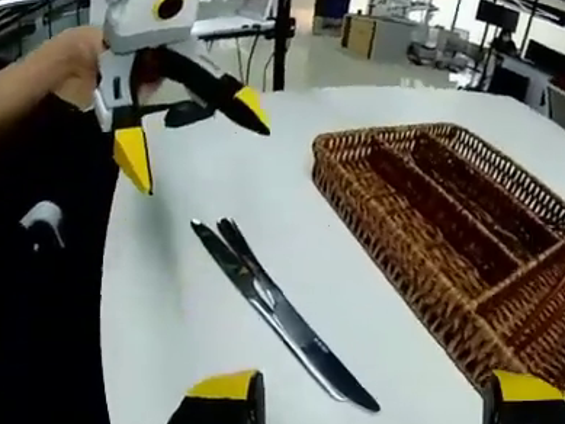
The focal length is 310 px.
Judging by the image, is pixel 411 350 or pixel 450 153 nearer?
pixel 411 350

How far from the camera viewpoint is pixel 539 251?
0.781 ft

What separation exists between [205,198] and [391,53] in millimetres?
5031

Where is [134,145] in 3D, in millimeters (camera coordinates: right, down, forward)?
(-104, -45, 191)

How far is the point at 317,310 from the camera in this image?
0.235m

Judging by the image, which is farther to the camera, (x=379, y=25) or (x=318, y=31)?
(x=318, y=31)

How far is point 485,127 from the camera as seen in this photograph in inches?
22.03

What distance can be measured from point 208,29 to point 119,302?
581 mm

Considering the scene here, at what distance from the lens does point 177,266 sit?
0.900ft

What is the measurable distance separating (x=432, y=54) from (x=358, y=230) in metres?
5.294

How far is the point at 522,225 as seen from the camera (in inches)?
10.25

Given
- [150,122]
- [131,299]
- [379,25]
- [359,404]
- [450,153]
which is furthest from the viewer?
[379,25]

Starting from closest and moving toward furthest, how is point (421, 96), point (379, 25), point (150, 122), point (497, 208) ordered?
point (497, 208) < point (150, 122) < point (421, 96) < point (379, 25)

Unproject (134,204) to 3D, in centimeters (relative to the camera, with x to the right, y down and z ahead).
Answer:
(-18.7, -1.3, 35.2)

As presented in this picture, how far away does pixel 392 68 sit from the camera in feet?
13.164

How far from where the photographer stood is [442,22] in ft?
14.200

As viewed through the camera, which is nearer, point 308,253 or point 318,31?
point 308,253

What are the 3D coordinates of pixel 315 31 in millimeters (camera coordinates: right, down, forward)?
(417, -3571, 5333)

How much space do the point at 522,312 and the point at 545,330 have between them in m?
0.030

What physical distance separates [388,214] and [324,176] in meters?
0.082

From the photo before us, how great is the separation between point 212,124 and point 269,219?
28.5cm

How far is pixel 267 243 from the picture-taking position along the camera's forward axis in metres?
0.295

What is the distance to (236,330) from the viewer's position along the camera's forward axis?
223 millimetres
